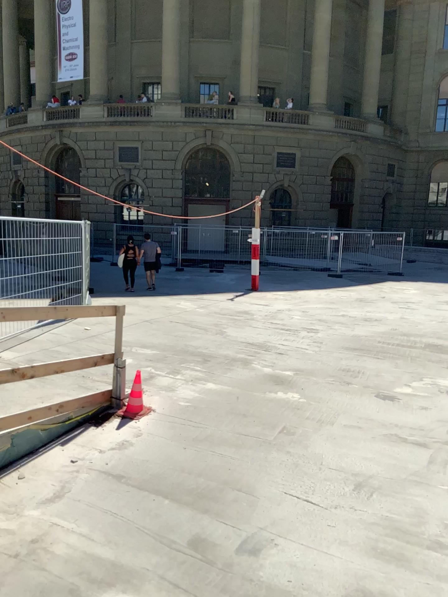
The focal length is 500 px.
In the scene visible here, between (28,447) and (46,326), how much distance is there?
1.11m

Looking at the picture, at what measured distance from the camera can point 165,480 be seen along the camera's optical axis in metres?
4.07

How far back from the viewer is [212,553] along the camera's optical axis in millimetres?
3225

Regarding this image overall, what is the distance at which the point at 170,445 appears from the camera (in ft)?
15.2

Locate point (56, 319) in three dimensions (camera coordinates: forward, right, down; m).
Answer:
(4.54, -1.55, 0.21)

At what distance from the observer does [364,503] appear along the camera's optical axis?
3.79m

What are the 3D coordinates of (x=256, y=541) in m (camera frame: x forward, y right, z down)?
(3.35, 0.21, 1.65)

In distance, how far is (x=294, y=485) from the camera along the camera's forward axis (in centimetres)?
403

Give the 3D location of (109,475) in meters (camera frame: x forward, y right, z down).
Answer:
(4.19, -0.97, 1.51)

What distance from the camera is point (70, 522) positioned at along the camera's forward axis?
3.57 meters

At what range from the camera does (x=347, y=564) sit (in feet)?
10.3

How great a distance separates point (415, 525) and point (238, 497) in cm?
130

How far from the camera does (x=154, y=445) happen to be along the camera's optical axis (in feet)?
15.3

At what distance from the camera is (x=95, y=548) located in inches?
129
